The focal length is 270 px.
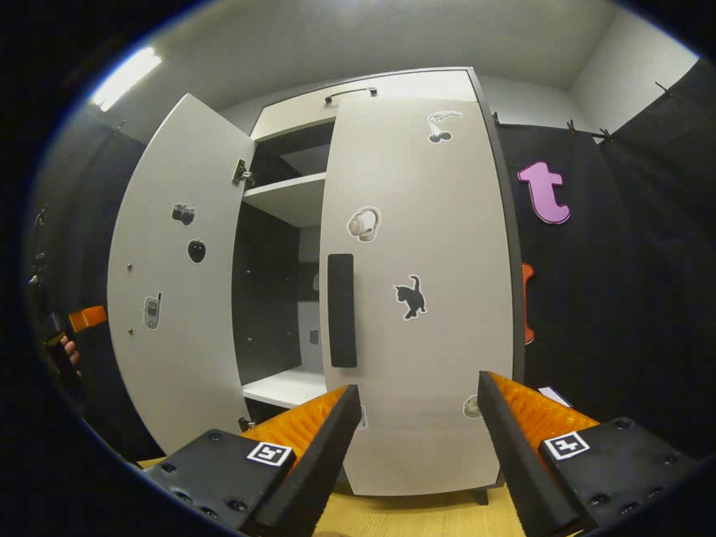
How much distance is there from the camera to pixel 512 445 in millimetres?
63

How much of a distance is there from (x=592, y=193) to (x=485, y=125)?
0.723m

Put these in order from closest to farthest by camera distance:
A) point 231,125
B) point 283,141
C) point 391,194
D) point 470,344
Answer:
point 470,344, point 391,194, point 231,125, point 283,141

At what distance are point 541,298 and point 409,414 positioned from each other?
2.164ft

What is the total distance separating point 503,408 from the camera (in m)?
0.090

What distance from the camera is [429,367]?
0.976ft

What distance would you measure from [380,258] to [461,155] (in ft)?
0.688

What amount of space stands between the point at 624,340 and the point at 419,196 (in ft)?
3.105

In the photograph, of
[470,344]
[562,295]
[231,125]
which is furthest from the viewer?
[562,295]

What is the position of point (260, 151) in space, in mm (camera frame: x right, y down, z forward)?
(-247, -309, 543)

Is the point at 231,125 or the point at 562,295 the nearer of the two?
the point at 231,125

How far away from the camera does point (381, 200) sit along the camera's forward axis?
0.354 m

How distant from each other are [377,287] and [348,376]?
143 millimetres

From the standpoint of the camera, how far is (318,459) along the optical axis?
73 millimetres

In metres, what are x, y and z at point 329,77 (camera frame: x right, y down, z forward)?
(-0.303, -1.535, 1.404)

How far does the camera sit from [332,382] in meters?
0.334

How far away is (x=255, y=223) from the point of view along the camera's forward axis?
57.5cm

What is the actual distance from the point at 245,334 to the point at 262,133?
1.676 feet

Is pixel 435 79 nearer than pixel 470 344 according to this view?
No

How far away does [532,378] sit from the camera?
65.6 centimetres

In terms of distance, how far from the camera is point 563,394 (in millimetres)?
601

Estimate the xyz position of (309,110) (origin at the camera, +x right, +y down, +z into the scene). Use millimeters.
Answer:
(-128, -391, 481)

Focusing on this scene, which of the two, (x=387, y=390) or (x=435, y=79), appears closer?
(x=387, y=390)
